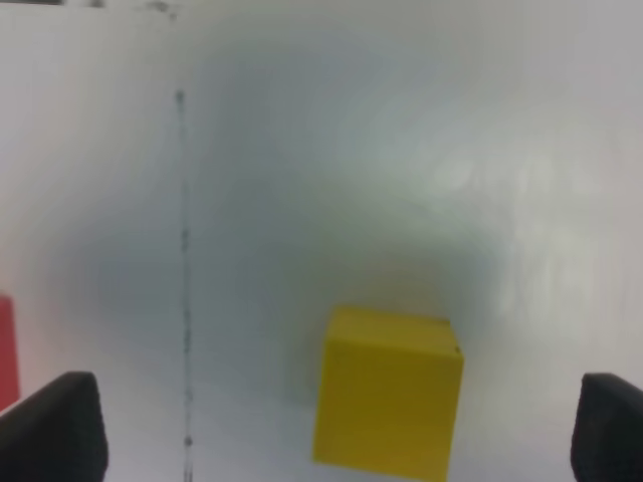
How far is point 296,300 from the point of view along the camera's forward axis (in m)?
0.225

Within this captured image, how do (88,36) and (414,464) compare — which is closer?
(414,464)

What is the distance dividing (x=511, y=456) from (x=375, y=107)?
13.7 cm

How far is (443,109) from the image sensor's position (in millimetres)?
211

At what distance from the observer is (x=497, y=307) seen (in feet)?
0.718

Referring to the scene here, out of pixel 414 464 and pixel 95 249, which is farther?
pixel 95 249

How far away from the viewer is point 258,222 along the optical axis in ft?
0.726

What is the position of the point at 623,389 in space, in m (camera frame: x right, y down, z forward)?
(0.054, 0.026, 0.112)

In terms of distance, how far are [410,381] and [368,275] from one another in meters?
0.047

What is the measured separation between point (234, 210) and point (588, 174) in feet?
0.407

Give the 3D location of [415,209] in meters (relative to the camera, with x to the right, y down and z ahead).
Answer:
(0.031, -0.013, 0.216)

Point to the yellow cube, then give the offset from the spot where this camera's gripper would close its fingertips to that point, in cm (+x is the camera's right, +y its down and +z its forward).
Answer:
[387,396], offset (1.5, 1.7, 6.5)

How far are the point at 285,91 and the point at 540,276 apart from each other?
4.34 inches

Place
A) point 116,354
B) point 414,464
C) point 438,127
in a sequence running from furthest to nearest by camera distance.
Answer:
point 116,354 > point 438,127 > point 414,464

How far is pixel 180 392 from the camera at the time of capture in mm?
236

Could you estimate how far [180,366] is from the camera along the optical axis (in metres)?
0.234

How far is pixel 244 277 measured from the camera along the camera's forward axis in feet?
0.740

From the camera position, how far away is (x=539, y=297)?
0.712ft
